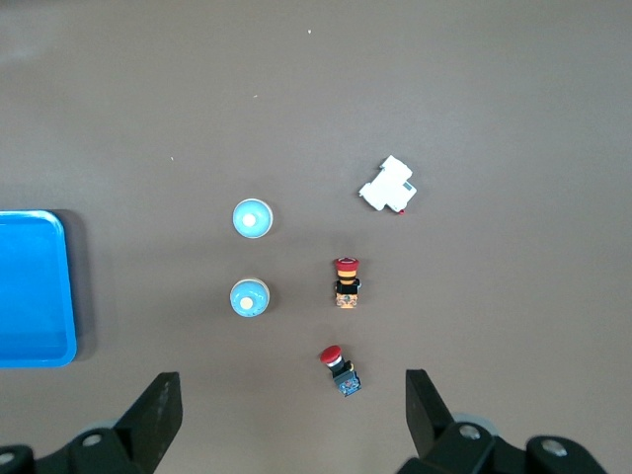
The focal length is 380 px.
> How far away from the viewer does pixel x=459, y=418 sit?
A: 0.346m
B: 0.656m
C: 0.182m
B
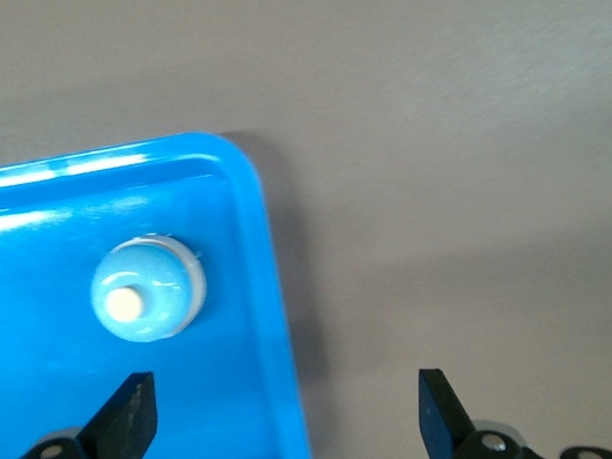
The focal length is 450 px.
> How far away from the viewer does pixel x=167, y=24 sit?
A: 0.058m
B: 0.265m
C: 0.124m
B
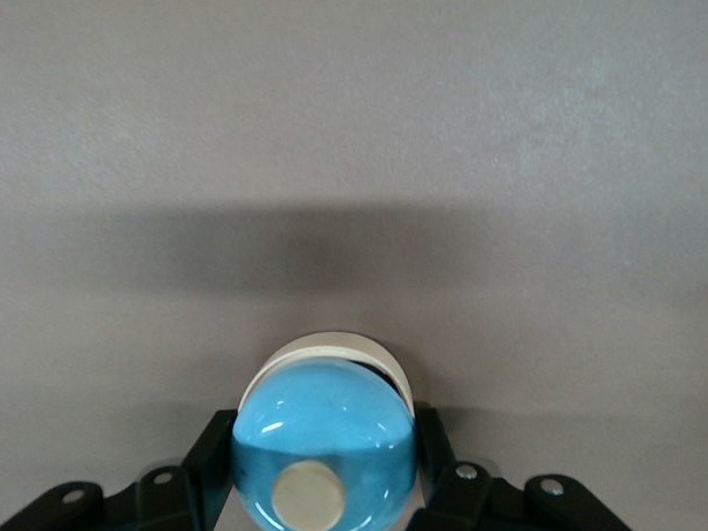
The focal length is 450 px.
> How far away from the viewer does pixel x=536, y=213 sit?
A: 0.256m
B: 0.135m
B
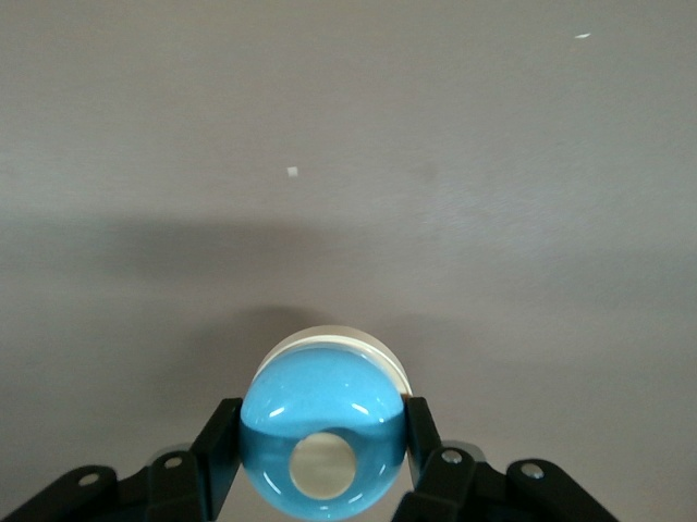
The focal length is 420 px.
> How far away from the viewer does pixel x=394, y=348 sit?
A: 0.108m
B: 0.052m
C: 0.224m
C
